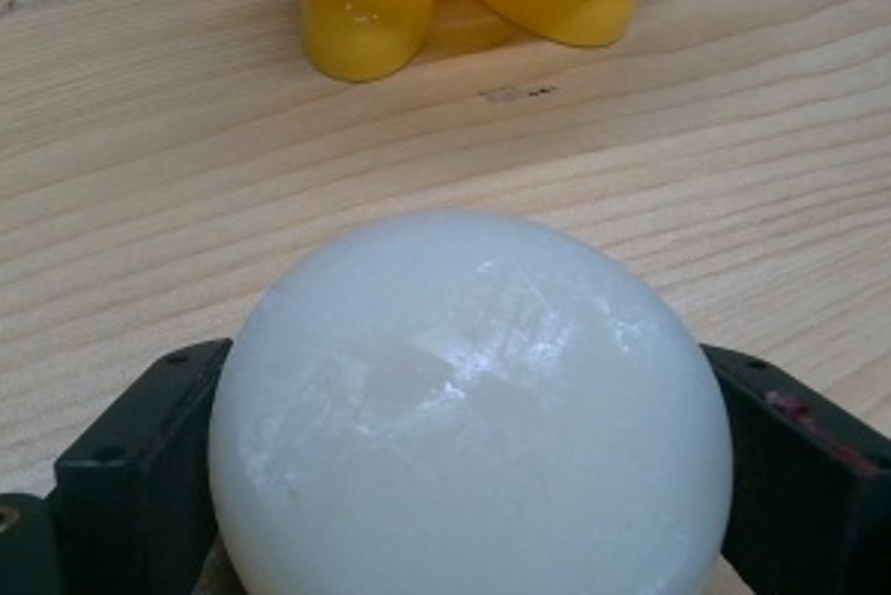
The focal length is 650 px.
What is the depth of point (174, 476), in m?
0.074
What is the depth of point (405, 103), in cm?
15.6
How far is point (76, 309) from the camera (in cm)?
12.3
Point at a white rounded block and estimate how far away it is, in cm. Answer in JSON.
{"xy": [473, 438], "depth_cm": 7.2}
